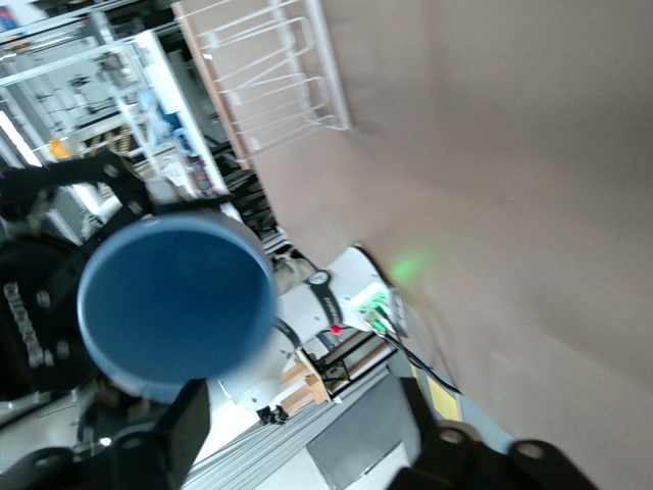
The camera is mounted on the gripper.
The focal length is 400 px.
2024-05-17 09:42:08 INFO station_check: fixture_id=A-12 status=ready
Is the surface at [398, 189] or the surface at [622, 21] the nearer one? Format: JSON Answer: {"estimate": "surface at [622, 21]"}
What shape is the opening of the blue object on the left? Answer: The opening is round.
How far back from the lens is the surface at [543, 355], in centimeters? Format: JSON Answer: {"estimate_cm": 53.6}
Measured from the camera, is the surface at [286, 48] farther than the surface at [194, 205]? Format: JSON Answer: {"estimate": true}
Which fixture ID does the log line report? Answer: A-12
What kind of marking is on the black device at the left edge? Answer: pale lettering
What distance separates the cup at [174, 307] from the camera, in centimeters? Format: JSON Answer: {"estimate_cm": 20.9}
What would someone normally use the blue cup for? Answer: It is normally used for holding a drink.
